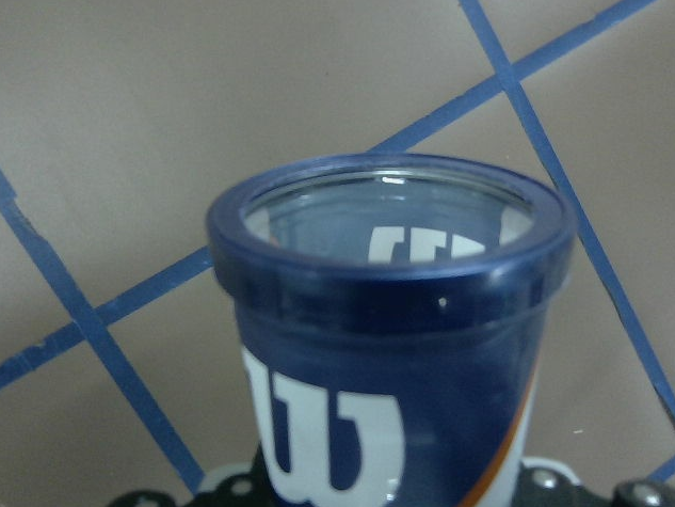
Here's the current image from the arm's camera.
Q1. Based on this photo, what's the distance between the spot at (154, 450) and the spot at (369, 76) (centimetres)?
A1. 20.6 centimetres

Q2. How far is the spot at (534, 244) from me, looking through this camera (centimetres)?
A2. It's roughly 20.9 centimetres from the lens.

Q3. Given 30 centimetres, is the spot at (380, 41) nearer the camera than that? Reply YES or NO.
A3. YES

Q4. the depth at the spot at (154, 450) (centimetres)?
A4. It's roughly 22.9 centimetres from the lens.

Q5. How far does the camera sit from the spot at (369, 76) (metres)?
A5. Depth: 0.246 metres.

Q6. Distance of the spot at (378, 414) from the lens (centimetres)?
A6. 10.3 centimetres.

